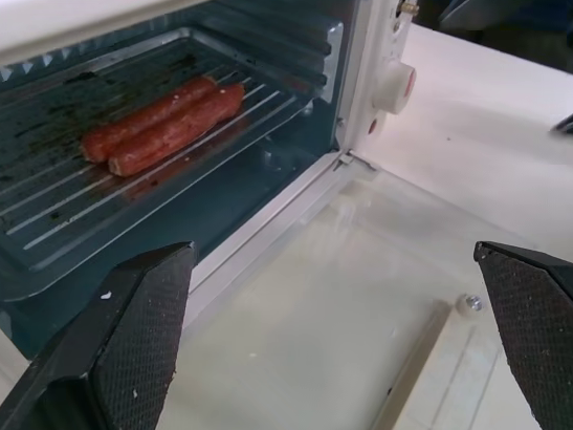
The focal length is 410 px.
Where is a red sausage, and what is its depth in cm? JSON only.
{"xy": [100, 142], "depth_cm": 23.3}
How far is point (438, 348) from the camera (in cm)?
24.8
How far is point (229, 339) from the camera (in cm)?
24.0
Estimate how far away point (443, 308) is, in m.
0.268
